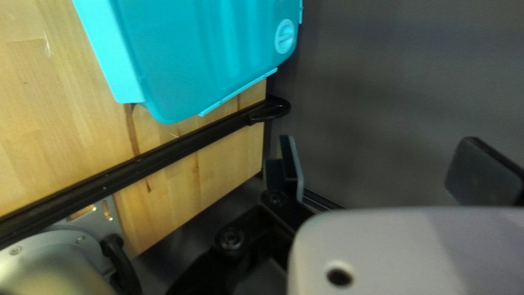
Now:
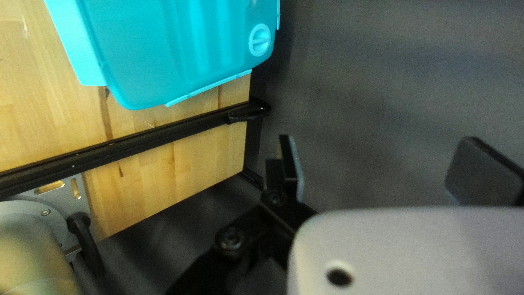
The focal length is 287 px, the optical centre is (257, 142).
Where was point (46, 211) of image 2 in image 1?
[80, 237]
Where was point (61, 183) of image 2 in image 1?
[92, 207]
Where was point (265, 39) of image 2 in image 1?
[290, 34]
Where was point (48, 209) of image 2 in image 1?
[82, 235]
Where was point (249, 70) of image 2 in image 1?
[275, 69]
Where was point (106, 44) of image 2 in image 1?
[143, 57]
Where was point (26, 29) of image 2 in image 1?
[49, 46]
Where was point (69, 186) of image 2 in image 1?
[100, 208]
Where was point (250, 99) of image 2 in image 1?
[267, 98]
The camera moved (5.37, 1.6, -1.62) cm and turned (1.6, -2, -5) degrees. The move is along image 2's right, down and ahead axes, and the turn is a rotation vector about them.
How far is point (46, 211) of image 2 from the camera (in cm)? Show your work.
Match in image 1: (80, 237)
Lens distortion: small
With the camera's turn undone = (80, 237) rotated by (-1.6, 2, 5) degrees = (84, 229)
Disparity in x = 84 − 46 = 38 px
Pixels from centre = 84 − 257 = -173 px
Depth = (focal length × move right − pixels from centre × move ahead) ÷ disparity = (287 × 5.37 − (-173) × (-1.62)) ÷ 38 = (1541.19 − 280.26) ÷ 38 = 1260.93 ÷ 38 = 33.2 cm
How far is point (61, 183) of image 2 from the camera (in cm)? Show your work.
Match in image 1: (92, 207)
Lens distortion: small
With the camera's turn undone = (92, 207) rotated by (-1.6, 2, 5) degrees = (99, 200)
Disparity in x = 99 − 61 = 38 px
Pixels from centre = 99 − 257 = -158 px
Depth = (focal length × move right − pixels from centre × move ahead) ÷ disparity = (287 × 5.37 − (-158) × (-1.62)) ÷ 38 = (1541.19 − 255.96) ÷ 38 = 1285.23 ÷ 38 = 33.8 cm
